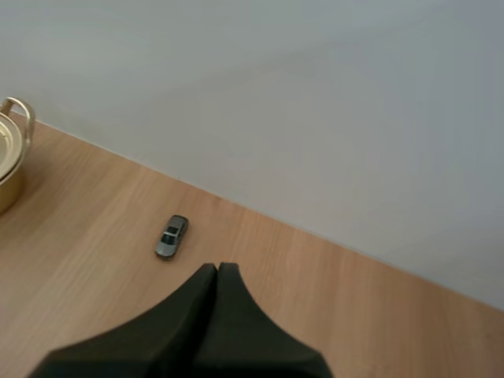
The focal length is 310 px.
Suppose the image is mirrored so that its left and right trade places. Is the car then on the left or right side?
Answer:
right
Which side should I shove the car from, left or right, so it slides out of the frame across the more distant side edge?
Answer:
left
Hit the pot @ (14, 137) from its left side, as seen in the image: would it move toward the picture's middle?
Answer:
yes
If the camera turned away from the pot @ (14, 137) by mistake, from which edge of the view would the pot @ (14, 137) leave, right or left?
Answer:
left
